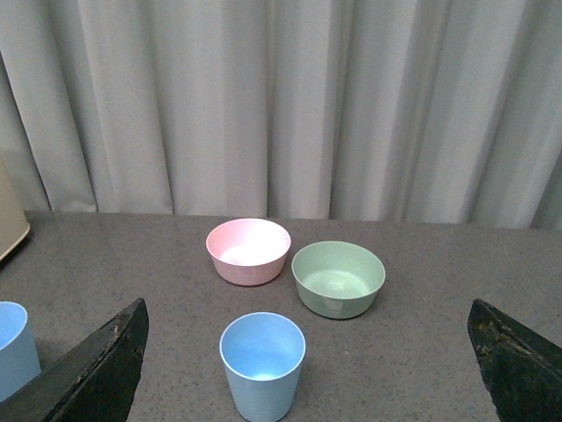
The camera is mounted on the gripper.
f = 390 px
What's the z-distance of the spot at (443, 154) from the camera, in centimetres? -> 67.5
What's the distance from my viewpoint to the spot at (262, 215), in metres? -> 0.715
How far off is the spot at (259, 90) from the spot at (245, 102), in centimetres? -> 2.8
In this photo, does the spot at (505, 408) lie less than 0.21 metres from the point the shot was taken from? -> Yep
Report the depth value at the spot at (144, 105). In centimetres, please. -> 60.2
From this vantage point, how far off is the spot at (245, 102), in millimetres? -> 598
